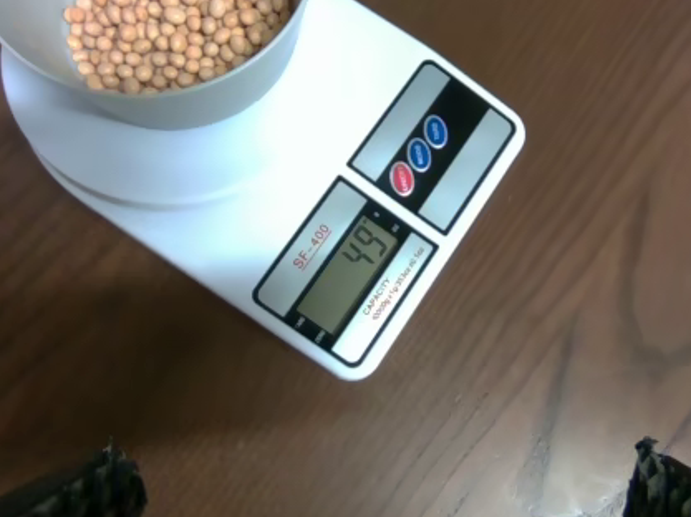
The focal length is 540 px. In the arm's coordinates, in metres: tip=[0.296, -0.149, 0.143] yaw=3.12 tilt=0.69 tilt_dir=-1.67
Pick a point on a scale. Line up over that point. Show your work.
Scale: at (309, 201)
Where the gripper would land: (365, 445)
Offset right in the picture ~ -0.026 m
Offset up in the picture ~ 0.103 m
Picture right, in the arm's axes = (cos(yaw), sin(yaw)) = (cos(3.12), sin(3.12)) = (-1.000, 0.022)
Picture up, in the arm's axes = (-sin(yaw), cos(yaw)) = (-0.022, -1.000)
Move = offset right * picture right + offset up * picture up = -0.026 * (-1.000, 0.022) + 0.103 * (-0.022, -1.000) = (0.024, -0.104) m
New position = tip + move = (0.296, -0.149) + (0.024, -0.104) = (0.320, -0.253) m
Distance to move = sqrt(0.024**2 + (-0.104)**2) = 0.107 m
Lined up already (within 0.02 m)? 0.107 >= 0.02, so no
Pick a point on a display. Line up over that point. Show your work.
Display: at (360, 259)
Where the gripper would land: (365, 445)
Offset right in the picture ~ -0.004 m
Offset up in the picture ~ 0.079 m
Picture right, in the arm's axes = (cos(yaw), sin(yaw)) = (cos(3.12), sin(3.12)) = (-1.000, 0.022)
Picture up, in the arm's axes = (-sin(yaw), cos(yaw)) = (-0.022, -1.000)
Move = offset right * picture right + offset up * picture up = -0.004 * (-1.000, 0.022) + 0.079 * (-0.022, -1.000) = (0.002, -0.079) m
New position = tip + move = (0.296, -0.149) + (0.002, -0.079) = (0.298, -0.228) m
Distance to move = sqrt(0.002**2 + (-0.079)**2) = 0.079 m
Lined up already (within 0.02 m)? 0.079 >= 0.02, so no
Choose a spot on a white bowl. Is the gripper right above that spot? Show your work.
White bowl: at (25, 22)
Where the gripper would land: (365, 445)
Offset right in the picture ~ -0.124 m
Offset up in the picture ~ 0.146 m
Picture right, in the arm's axes = (cos(yaw), sin(yaw)) = (cos(3.12), sin(3.12)) = (-1.000, 0.022)
Picture up, in the arm's axes = (-sin(yaw), cos(yaw)) = (-0.022, -1.000)
Move = offset right * picture right + offset up * picture up = -0.124 * (-1.000, 0.022) + 0.146 * (-0.022, -1.000) = (0.121, -0.149) m
New position = tip + move = (0.296, -0.149) + (0.121, -0.149) = (0.417, -0.298) m
Distance to move = sqrt(0.121**2 + (-0.149)**2) = 0.192 m
Lined up (within 0.02 m)? 0.192 >= 0.02, so no
